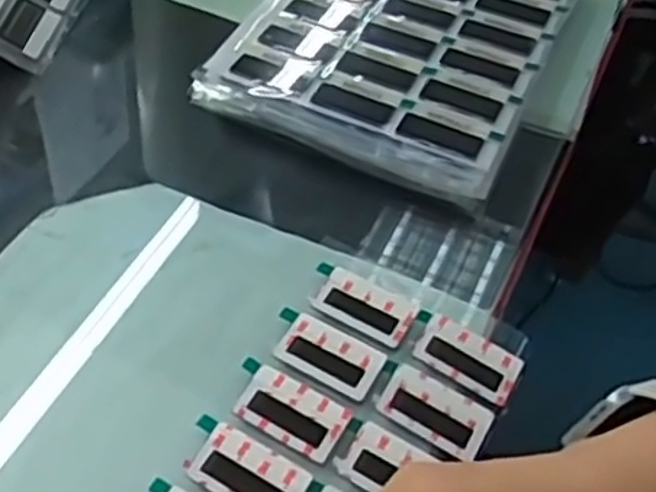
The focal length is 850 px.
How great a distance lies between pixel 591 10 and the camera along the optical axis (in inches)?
29.14

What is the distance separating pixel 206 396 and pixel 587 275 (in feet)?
2.198

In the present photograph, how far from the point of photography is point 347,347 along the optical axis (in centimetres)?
47.3

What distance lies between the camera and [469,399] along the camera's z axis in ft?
1.516

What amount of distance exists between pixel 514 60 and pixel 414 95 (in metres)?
0.092

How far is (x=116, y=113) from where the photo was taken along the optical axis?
156.2cm

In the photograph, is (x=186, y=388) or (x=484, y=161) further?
(x=484, y=161)

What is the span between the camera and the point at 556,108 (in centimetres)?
63.2

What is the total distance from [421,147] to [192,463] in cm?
25.7

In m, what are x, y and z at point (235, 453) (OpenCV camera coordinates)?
(-0.046, 0.102, 0.423)

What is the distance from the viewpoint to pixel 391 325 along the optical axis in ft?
1.594

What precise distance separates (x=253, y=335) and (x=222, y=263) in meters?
0.054

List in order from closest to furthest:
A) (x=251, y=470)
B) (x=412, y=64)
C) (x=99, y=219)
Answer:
(x=251, y=470)
(x=99, y=219)
(x=412, y=64)

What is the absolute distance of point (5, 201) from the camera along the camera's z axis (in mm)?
1563

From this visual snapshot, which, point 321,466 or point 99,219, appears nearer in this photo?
point 321,466

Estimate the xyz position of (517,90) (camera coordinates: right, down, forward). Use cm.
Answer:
(13.0, -10.8, 60.4)

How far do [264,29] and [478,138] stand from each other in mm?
174

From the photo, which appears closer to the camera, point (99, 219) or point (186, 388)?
point (186, 388)

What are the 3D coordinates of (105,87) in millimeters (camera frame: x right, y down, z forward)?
(-404, -287, 1507)

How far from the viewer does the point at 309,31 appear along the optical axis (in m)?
0.616

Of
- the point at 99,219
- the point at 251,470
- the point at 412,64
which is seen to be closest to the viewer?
the point at 251,470

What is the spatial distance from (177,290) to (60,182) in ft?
4.081

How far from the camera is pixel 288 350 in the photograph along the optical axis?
466 mm
